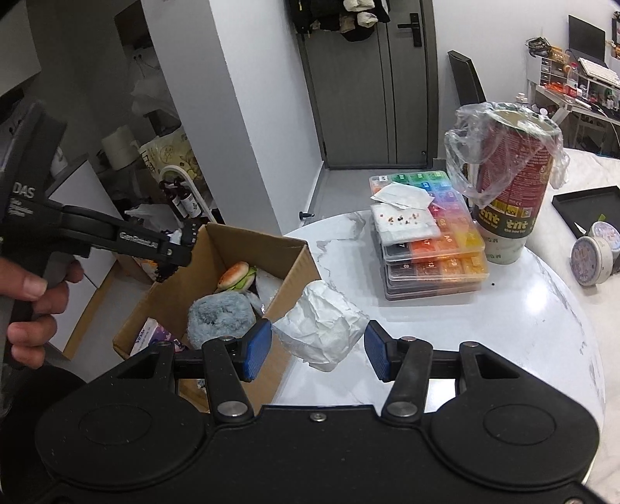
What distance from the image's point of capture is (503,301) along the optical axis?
12.55 inches

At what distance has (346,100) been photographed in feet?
5.296

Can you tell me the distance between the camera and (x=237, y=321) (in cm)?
28.6

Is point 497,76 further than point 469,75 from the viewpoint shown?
Yes

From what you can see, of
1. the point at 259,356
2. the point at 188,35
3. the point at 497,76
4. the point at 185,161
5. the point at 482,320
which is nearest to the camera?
the point at 259,356

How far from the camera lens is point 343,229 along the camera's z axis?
0.466 metres

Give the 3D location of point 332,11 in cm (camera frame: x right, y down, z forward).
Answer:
(7.0, -118.9, 102.7)

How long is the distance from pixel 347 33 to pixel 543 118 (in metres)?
1.400

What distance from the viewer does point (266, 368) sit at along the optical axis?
0.256 m

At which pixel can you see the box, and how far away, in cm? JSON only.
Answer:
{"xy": [298, 264], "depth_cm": 29.2}

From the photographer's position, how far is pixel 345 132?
1.789 metres

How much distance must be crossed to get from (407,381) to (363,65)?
5.869ft

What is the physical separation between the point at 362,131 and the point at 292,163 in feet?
2.210

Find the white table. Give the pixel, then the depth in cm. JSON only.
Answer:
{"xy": [504, 330], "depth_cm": 29.2}

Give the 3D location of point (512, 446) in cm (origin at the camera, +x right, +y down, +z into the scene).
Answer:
(3.8, 3.7, 3.7)

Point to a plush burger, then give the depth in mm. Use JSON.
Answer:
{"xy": [236, 276], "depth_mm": 349}

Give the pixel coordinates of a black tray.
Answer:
(589,206)

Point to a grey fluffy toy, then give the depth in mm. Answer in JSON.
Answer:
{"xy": [221, 316], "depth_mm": 290}

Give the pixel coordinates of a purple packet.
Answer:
(153, 337)

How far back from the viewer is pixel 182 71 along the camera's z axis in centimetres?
73.4

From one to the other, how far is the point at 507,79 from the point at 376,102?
2.849 ft

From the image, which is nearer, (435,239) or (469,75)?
(435,239)

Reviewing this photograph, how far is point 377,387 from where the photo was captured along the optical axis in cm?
28.3
